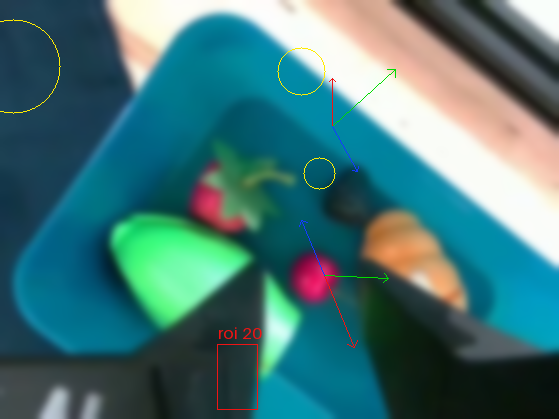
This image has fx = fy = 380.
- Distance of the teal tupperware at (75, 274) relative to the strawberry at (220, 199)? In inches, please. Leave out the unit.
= 2.6
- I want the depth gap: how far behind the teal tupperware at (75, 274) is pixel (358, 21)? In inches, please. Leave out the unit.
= 1.0
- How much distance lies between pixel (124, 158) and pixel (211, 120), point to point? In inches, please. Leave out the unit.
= 2.2
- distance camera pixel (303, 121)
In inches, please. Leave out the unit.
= 7.2
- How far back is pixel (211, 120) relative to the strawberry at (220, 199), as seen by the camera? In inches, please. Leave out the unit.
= 1.0
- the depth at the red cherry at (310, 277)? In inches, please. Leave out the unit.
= 7.1
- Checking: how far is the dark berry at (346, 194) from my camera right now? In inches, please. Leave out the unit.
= 6.6
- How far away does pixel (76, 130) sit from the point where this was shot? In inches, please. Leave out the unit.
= 7.0
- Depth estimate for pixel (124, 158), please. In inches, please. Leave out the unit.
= 5.4
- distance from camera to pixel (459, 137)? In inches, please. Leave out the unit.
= 7.1
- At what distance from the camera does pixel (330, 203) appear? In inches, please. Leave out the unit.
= 6.7
